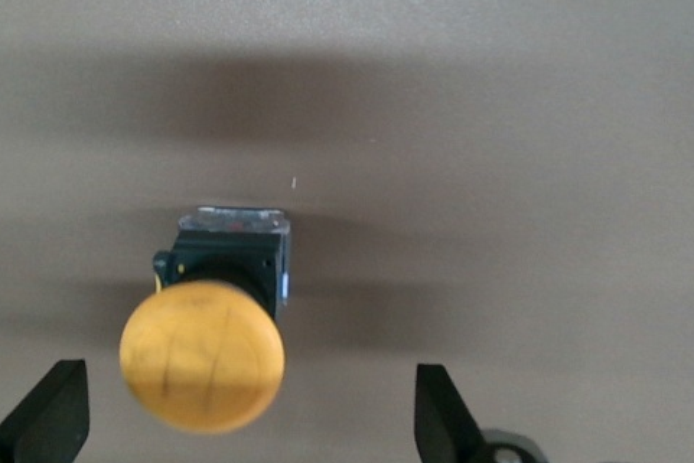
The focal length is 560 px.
how far from the yellow button @ (204, 358) are the gripper tips right now
No need to be exact.
Answer:
5 centimeters from the fingertips.
